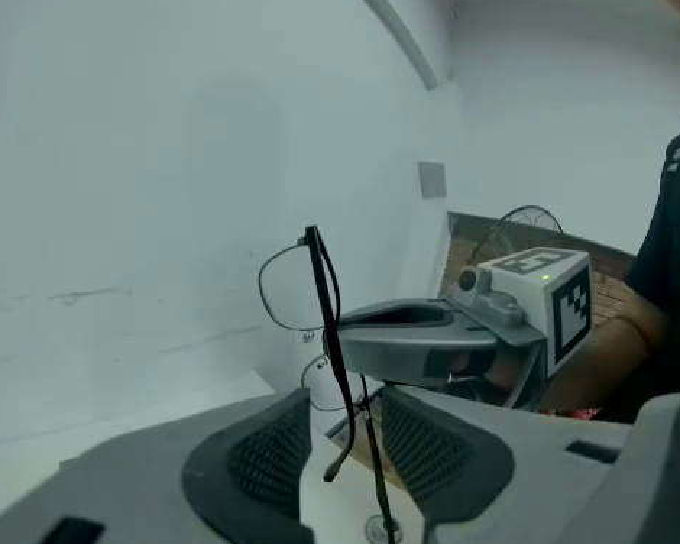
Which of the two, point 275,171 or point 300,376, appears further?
point 300,376

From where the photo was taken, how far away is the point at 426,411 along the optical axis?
0.064 metres

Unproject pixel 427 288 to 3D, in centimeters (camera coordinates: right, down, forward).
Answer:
(54.8, 10.2, 130.8)

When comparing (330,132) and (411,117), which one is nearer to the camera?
(330,132)

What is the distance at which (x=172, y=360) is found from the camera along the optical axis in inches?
15.96

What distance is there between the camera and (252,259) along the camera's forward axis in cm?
52.9

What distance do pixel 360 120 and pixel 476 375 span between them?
0.846 meters

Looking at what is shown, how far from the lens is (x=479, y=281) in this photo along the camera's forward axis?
156 mm

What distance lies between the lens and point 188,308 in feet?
1.391

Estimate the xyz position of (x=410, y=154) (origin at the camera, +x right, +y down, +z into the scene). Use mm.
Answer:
(358, -614, 1032)

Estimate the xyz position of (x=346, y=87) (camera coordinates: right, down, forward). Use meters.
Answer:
(0.018, -0.612, 0.608)

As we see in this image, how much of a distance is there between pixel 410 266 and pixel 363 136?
0.827 meters

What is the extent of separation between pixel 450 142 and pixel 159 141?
1357 mm

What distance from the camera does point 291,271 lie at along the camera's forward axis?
635 millimetres

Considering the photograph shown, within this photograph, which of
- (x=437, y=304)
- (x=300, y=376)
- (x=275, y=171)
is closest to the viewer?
(x=437, y=304)

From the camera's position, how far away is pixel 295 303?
67.6cm

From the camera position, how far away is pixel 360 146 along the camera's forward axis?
2.422ft

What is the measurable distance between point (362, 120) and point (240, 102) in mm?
465

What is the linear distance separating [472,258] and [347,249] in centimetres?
94.7

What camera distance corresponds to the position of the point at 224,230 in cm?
45.7

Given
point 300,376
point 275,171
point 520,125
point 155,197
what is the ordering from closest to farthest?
point 155,197
point 275,171
point 300,376
point 520,125

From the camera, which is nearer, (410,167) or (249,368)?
(249,368)

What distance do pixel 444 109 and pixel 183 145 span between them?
1391 millimetres
